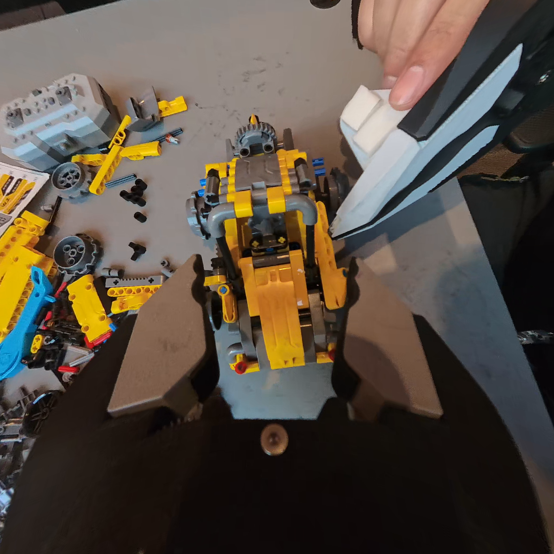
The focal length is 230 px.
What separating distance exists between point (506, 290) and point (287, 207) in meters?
0.318

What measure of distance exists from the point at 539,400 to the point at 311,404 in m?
0.160

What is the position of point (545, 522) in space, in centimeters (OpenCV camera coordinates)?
(17.4, 15.9, 15.0)

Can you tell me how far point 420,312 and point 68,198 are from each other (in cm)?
33.6

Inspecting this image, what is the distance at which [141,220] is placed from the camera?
218 millimetres

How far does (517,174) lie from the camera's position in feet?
1.227

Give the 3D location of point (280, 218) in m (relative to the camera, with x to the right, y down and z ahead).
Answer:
(0.002, -0.035, 0.141)

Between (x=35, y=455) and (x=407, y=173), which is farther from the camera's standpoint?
(x=407, y=173)

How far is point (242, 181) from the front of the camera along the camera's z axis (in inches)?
4.83

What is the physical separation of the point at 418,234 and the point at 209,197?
171 millimetres

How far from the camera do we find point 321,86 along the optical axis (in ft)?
0.773

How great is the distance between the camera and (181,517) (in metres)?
0.040

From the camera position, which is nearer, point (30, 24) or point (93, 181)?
point (93, 181)

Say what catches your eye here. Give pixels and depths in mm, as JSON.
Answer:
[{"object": "big grey block", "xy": [51, 120], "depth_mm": 214}, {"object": "grey table", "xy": [269, 60], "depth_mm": 248}, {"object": "sticker sheet", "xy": [15, 185], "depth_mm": 240}]

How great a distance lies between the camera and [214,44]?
259 mm

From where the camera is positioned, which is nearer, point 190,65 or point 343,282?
point 343,282

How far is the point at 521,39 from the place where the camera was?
0.268 feet

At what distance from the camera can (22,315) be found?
0.202 meters
